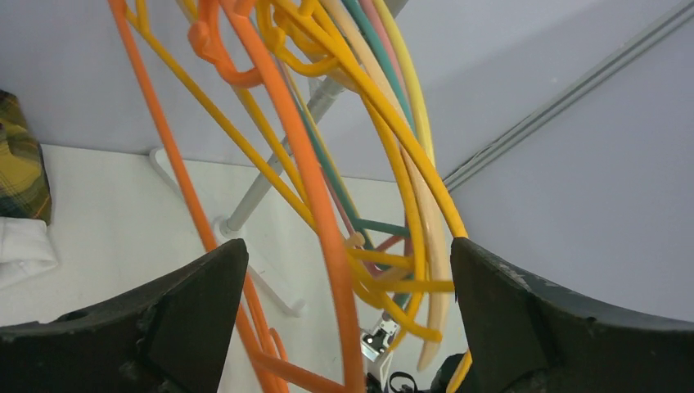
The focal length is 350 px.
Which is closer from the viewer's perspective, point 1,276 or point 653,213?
point 1,276

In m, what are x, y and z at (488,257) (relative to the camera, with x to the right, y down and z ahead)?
(0.043, 0.019, 0.112)

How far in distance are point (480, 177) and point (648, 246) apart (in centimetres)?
41.5

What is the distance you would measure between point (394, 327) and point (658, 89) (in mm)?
747

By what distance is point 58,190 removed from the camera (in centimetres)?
49.3

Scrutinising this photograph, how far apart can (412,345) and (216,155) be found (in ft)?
1.76

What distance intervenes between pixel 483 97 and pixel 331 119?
13.75 inches

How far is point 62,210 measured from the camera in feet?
1.58

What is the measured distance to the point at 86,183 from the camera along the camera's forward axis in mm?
517

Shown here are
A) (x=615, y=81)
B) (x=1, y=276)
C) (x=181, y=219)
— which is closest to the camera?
(x=1, y=276)

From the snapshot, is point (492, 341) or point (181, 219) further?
point (181, 219)

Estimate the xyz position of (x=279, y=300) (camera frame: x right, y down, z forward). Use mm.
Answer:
(-121, 170, 584)

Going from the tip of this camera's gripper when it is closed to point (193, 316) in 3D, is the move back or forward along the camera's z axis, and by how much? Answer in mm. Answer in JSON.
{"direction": "back", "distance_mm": 53}

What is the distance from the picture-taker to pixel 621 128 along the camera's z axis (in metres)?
0.76

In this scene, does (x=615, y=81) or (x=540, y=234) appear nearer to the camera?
(x=615, y=81)

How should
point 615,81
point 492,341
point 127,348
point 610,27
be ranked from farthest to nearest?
point 615,81
point 610,27
point 492,341
point 127,348

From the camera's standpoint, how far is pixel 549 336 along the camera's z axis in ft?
0.24

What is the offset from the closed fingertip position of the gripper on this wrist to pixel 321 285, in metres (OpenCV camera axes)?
(-0.057, 0.146, 0.514)

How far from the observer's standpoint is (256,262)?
591 millimetres

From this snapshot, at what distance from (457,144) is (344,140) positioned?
341mm

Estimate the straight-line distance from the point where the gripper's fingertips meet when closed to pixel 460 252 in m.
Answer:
0.05

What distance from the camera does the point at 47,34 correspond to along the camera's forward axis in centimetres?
40.0

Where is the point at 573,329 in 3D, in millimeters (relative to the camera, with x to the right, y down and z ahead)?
(41, 25, 66)

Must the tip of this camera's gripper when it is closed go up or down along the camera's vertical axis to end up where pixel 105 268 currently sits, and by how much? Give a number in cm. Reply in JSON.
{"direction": "down", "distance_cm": 7.7}

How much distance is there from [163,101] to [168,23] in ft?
0.43

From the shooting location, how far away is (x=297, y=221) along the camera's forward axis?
712 mm

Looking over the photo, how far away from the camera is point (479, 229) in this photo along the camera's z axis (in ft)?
3.32
